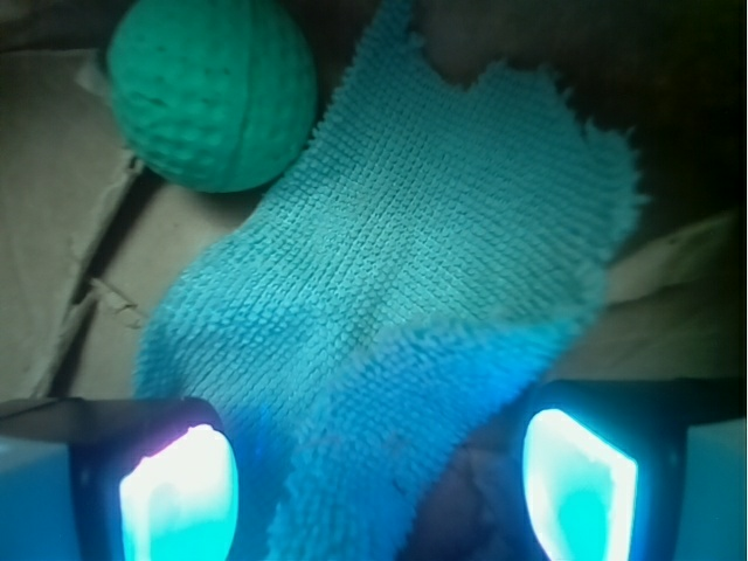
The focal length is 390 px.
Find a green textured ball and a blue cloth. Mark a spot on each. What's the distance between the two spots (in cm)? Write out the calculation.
Green textured ball: pixel (214, 84), depth ≈ 6.0 cm
Blue cloth: pixel (406, 281), depth ≈ 7.7 cm
Offset in the image plane ≈ 4.5 cm
Depth offset = 7.7 − 6.0 = 1.7 cm
Straight-line distance = √(offset in the image plane² + depth offset²) = √(4.5² + 1.7²) = 4.8 cm
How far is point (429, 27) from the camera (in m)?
0.07
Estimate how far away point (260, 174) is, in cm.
7.4
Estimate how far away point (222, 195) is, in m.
0.09
